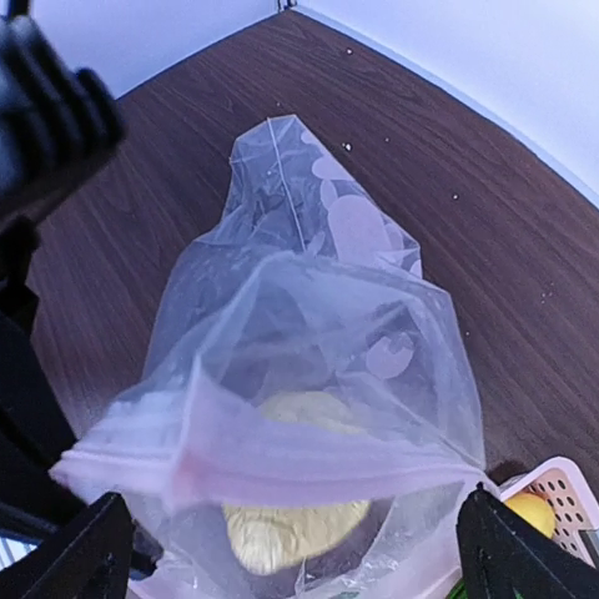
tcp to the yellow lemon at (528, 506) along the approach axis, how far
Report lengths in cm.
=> I'd say 9.4 cm.
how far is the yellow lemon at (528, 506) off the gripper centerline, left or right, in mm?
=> Estimate: 163 mm right.
